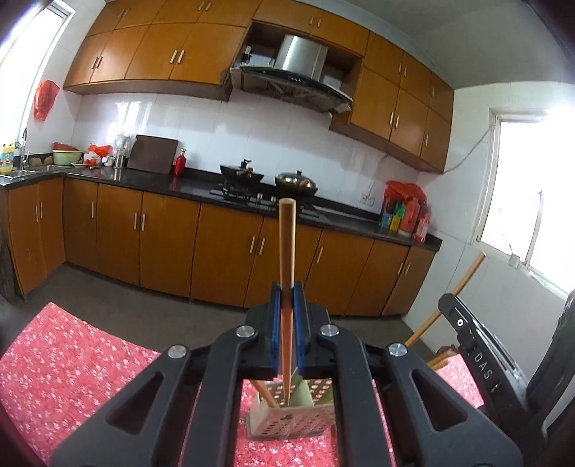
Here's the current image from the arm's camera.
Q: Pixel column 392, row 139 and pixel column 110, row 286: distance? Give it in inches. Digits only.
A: 91.8
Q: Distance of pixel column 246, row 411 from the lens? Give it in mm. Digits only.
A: 266
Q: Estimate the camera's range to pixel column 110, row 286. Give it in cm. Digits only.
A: 114.1
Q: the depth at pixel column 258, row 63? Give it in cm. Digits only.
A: 139.0
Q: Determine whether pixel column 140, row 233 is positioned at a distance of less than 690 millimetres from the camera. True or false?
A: False.
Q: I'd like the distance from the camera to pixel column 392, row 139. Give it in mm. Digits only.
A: 1448
